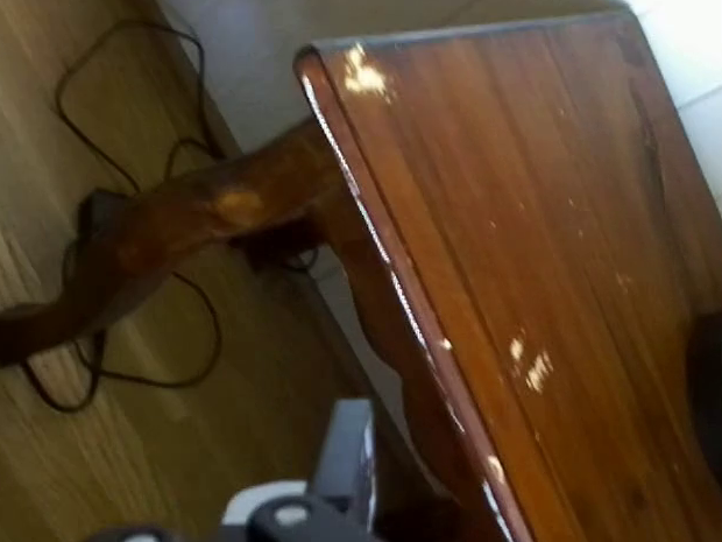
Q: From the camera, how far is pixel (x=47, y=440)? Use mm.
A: ~735 mm
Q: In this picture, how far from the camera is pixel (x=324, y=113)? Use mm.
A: ~397 mm
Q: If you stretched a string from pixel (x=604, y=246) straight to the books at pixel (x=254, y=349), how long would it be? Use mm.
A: books not found
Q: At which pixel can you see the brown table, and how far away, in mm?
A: (x=535, y=243), 475 mm
